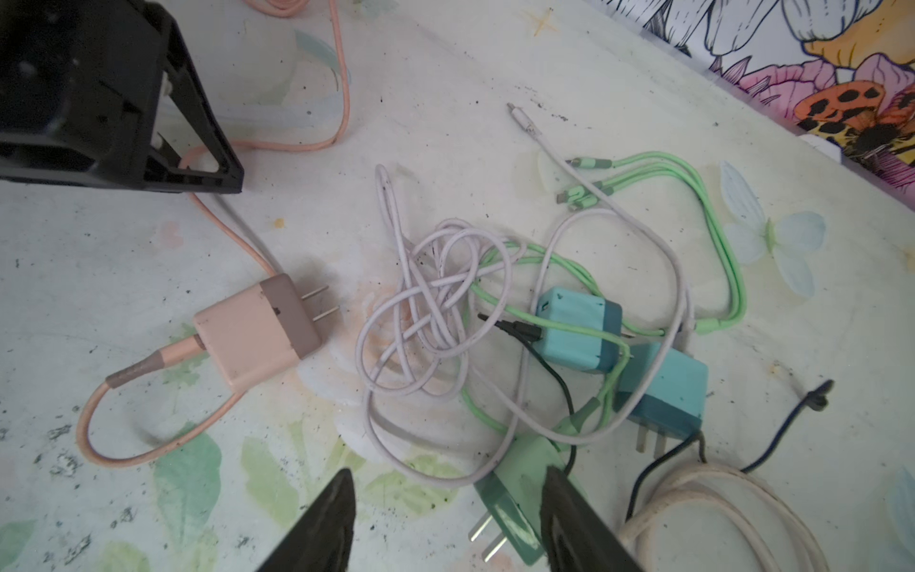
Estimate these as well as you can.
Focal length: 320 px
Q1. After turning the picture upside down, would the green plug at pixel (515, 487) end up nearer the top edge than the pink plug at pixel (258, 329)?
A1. yes

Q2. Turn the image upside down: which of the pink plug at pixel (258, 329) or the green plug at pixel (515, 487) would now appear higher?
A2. the green plug

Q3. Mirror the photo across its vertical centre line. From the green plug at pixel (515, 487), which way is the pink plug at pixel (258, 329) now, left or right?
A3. right

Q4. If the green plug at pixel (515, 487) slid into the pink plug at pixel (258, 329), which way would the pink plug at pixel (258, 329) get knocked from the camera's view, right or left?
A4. left

